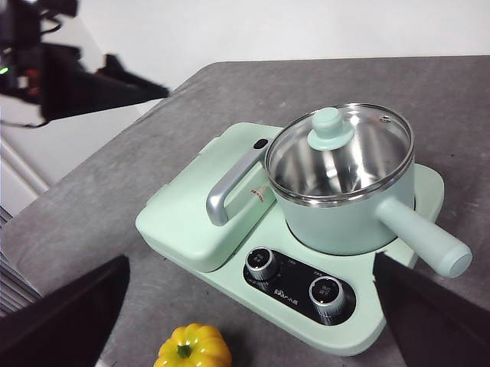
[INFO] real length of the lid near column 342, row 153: 15 cm.
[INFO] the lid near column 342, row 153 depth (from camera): 36 cm.
